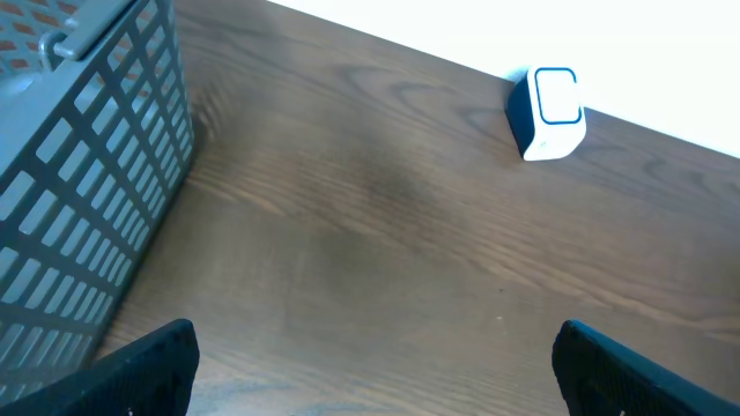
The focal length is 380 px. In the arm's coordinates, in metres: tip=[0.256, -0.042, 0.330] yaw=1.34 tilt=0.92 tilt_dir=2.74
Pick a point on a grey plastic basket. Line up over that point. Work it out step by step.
Grey plastic basket: pixel (96, 126)
Going straight down, the gripper lands at: (300, 374)
Gap right in the picture ≈ -0.152 m
Gap up in the picture ≈ 0.138 m
Picture right, in the arm's axes = (cos(yaw), sin(yaw)) = (cos(1.34), sin(1.34)) = (0.229, 0.973)
Picture up, in the arm's axes = (-sin(yaw), cos(yaw)) = (-0.973, 0.229)
Move = gap right × picture right + gap up × picture up = -0.152 × (0.229, 0.973) + 0.138 × (-0.973, 0.229) = (-0.169, -0.116) m
New position = tip + move = (0.256, -0.042) + (-0.169, -0.116) = (0.087, -0.158) m
Distance to move = √((-0.169)² + (-0.116)²) = 0.205 m
Already lined up (within 0.02 m)? 0.205 ≥ 0.02, so no
